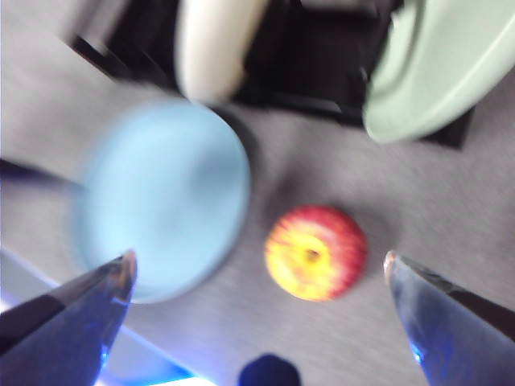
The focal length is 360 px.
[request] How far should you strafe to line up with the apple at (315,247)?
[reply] 36 millimetres to the right
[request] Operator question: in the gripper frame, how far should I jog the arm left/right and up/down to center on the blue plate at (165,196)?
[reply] 100 millimetres to the left, 66 millimetres down
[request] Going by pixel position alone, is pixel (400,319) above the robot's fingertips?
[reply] no
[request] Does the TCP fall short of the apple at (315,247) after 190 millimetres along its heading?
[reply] no
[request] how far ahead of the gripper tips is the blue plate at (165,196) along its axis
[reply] 227 millimetres
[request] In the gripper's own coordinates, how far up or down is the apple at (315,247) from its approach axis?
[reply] 51 millimetres down
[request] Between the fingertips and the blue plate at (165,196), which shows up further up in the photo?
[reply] the blue plate at (165,196)
